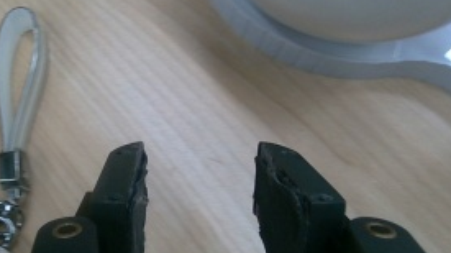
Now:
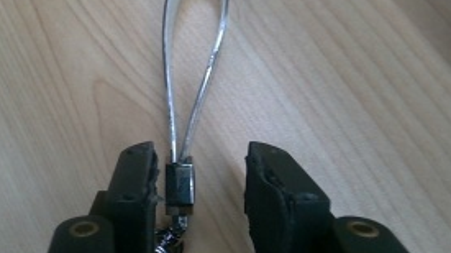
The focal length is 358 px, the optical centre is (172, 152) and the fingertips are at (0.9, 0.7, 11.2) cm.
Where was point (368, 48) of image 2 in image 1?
[149, 64]
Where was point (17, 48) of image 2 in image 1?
out of view
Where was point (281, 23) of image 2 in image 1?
[88, 54]
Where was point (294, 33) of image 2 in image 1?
[98, 60]
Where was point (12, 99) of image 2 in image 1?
out of view
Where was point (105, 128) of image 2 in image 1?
out of view
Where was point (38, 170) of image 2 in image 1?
out of view
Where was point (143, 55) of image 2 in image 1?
out of view
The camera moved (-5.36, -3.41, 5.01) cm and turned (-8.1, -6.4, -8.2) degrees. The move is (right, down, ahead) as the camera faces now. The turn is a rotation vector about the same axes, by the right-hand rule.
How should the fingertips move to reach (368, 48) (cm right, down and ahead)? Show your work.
Match in image 1: (149, 64)
Lens distortion: small
Corrected for the turn = (149, 64) rotated by (8.1, 6.4, 8.2) degrees = (206, 8)
Parallax in x = 206 - 368 = -162 px
Pixels from centre = 206 - 172 = 34 px
Depth = (focal length × move right - pixels from centre × move ahead) / parallax = (358 × (-5.36) - 34 × 5.01) / (-162) = (-1918.88 - 170.34) / (-162) = -2089.22 / (-162) = 12.9 cm
Right of the camera = (x - centre x) × depth / focal length = (368 - 172) × 12.9 / 358 = 7.1 cm
Down from the camera = (y - centre y) × depth / focal length = (48 - 152) × 12.9 / 358 = -3.7 cm
From the fingertips = (right, down, depth) - fingertips = (7.1, -3.7, 12.9) - (0.9, 0.7, 11.2) = (6.2, -4.4, 1.7) cm
Between the fingers? no
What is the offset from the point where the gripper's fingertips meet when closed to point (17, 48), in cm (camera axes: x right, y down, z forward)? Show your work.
Match in image 1: out of view, so can't triangulate
Depth by eye ≈ 13.4 cm
Right of the camera = (x - centre x) × depth / focal length = (17 - 172) × 13.4 / 358 = -5.8 cm
Down from the camera = (y - centre y) × depth / focal length = (48 - 152) × 13.4 / 358 = -3.9 cm
From the fingertips = (right, down, depth) - fingertips = (-5.8, -3.9, 13.4) - (0.9, 0.7, 11.2) = (-6.7, -4.6, 2.2) cm
Between the fingers? no
